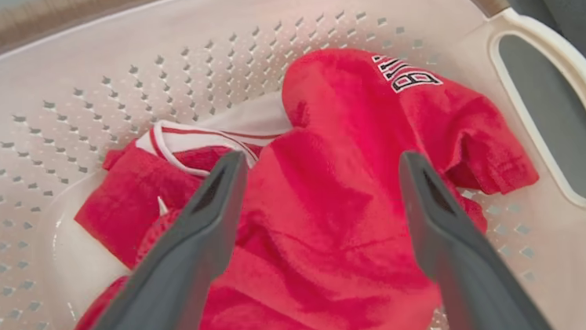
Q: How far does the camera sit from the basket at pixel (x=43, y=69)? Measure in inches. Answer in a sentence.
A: Along the camera's viewing axis, the basket at pixel (x=43, y=69) is 5.4 in out.
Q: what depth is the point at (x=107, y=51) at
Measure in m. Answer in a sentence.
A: From the viewpoint of this photo, the point at (x=107, y=51) is 0.146 m away.
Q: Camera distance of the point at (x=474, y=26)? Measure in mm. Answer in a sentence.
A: In camera coordinates, the point at (x=474, y=26) has a depth of 177 mm.
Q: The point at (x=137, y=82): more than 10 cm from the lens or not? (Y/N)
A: Y.
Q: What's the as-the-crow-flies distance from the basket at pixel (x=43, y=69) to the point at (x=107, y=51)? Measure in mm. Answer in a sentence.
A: In the real scene, the basket at pixel (x=43, y=69) and the point at (x=107, y=51) are separated by 22 mm, point to point.
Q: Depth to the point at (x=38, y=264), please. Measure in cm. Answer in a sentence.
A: The estimated depth of the point at (x=38, y=264) from the camera is 19.2 cm.
